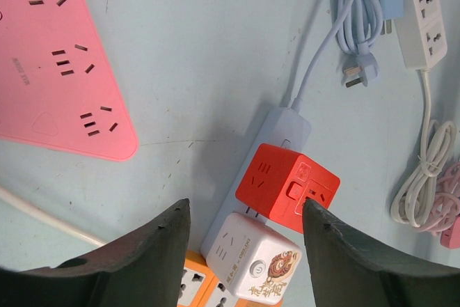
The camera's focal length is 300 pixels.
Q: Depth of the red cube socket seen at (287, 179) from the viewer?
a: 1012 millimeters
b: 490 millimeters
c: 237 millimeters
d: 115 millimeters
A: c
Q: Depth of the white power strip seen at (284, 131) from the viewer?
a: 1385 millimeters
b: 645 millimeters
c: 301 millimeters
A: c
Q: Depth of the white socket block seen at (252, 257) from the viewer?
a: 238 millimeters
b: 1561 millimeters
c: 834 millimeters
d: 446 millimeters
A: a
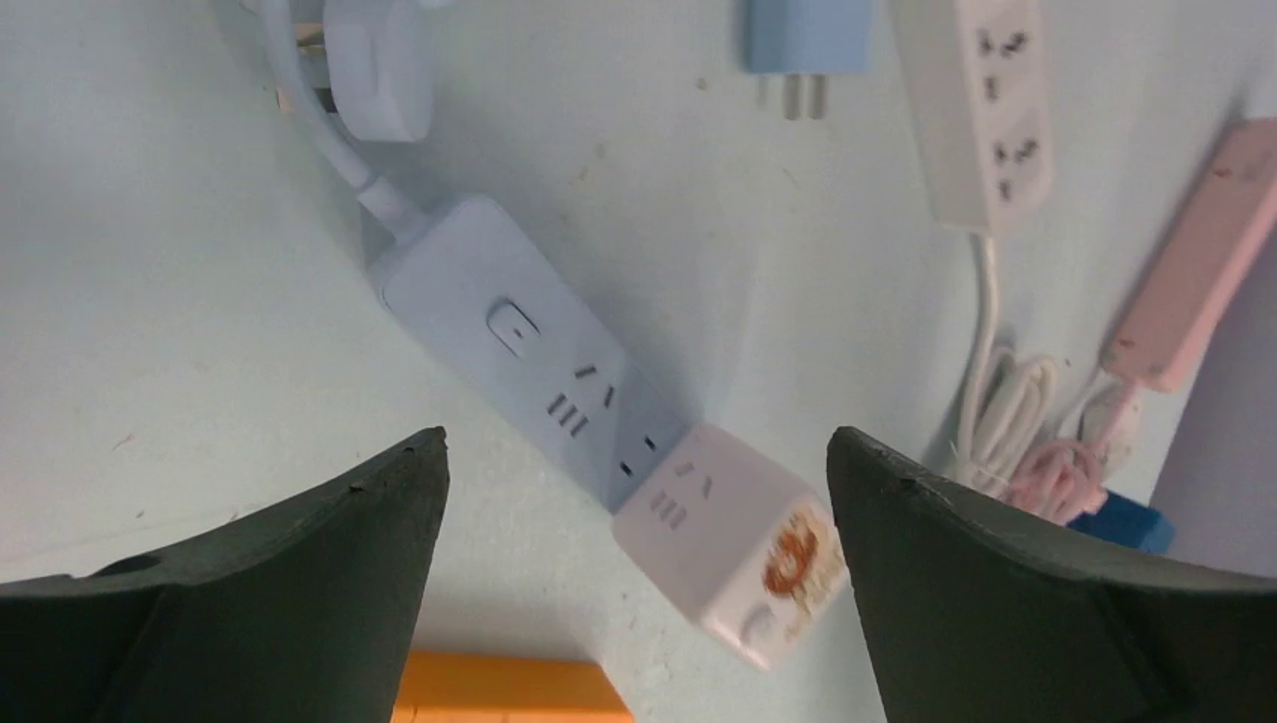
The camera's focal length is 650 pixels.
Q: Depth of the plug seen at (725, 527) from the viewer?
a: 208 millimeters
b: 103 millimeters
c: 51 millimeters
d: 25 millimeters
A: a
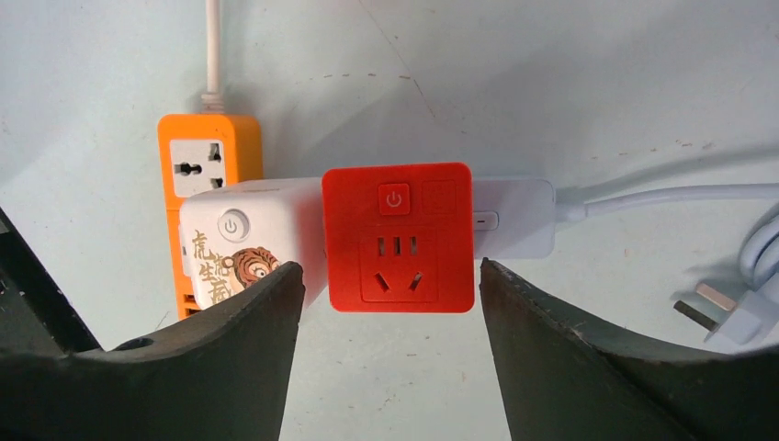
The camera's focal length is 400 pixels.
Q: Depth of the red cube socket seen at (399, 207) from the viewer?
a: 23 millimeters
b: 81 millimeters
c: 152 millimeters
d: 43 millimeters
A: c
